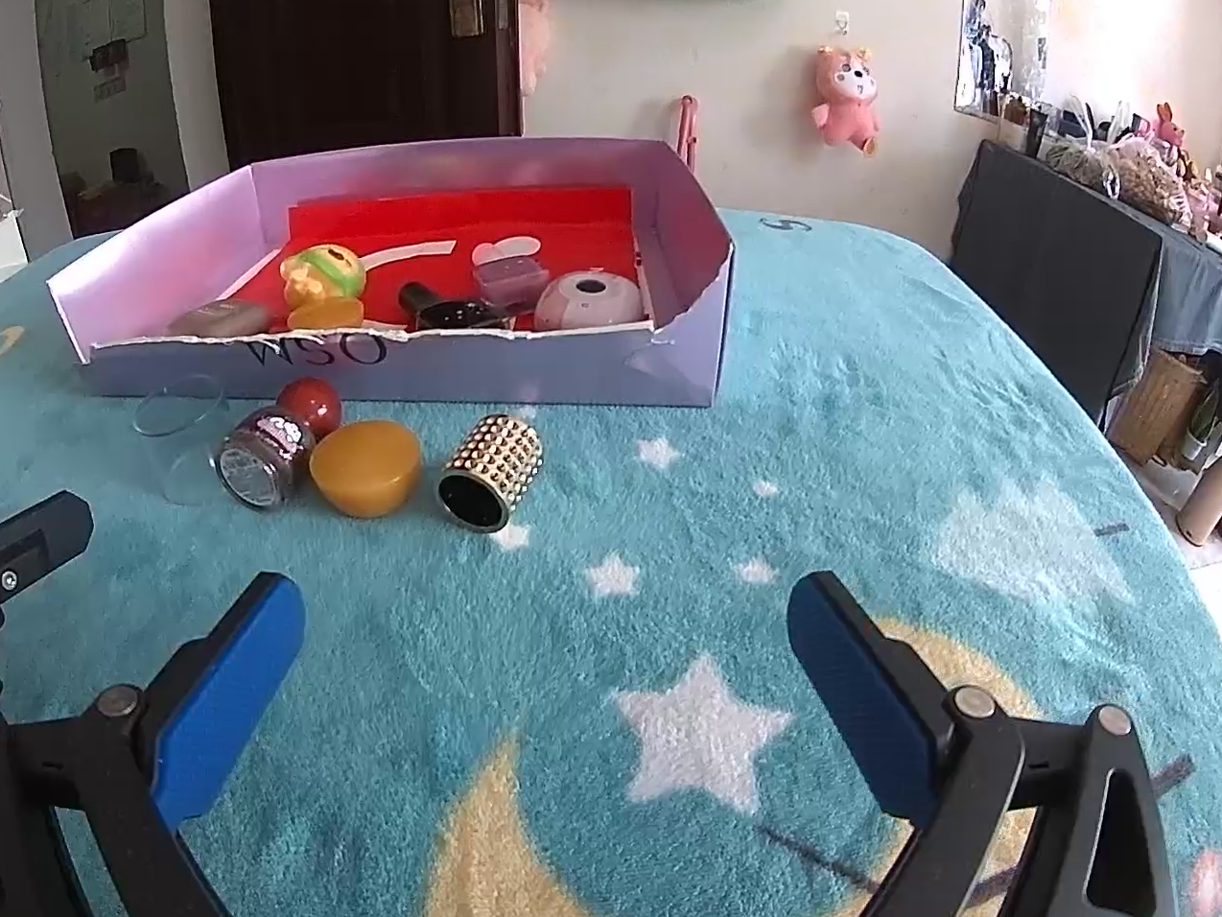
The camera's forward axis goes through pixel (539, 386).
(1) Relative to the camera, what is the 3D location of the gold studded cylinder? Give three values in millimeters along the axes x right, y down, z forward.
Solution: [-14, 18, 166]
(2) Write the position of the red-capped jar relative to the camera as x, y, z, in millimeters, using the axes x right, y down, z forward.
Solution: [-85, 13, 177]
